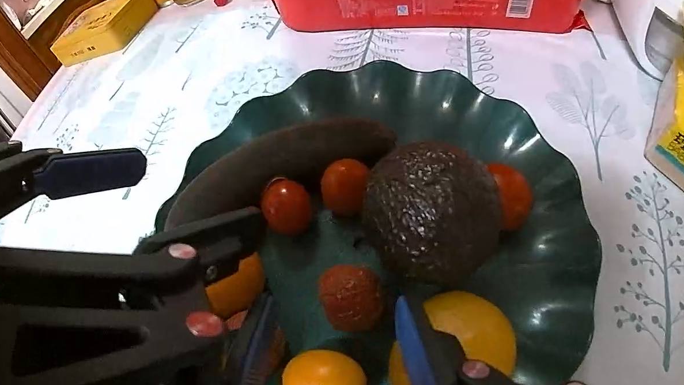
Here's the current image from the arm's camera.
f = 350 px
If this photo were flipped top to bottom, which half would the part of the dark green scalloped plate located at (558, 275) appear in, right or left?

right

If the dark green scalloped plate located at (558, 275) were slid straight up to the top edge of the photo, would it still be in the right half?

yes

